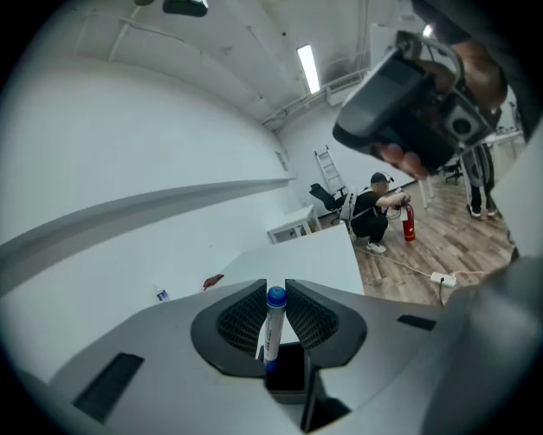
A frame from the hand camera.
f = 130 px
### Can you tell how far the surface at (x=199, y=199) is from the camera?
Around 960 millimetres.

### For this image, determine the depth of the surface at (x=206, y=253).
Around 883 millimetres.

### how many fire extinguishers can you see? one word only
one

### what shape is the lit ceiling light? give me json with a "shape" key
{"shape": "rectangular"}

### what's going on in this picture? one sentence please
a gripper is holding a white pen with a blue cap in a white-walled room with a wood-look floor, while a person in a black cap crouches by a red fire extinguisher in the background.

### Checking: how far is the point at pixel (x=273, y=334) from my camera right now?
Around 106 millimetres.

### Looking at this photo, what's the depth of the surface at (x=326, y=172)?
Around 3082 millimetres.

